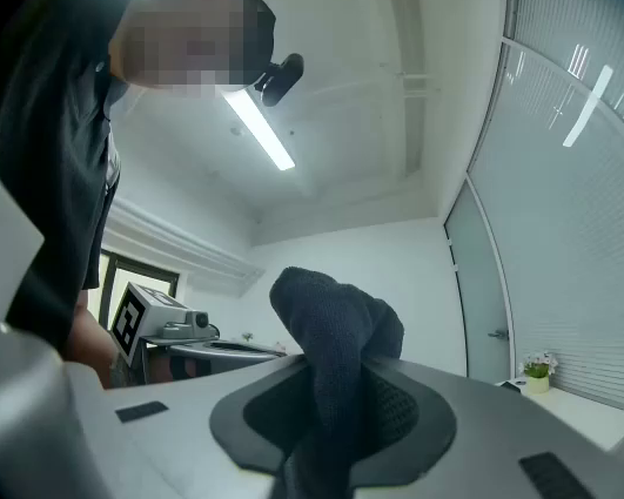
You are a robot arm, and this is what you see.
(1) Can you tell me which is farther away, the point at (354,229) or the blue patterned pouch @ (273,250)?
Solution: No blue patterned pouch in this image.
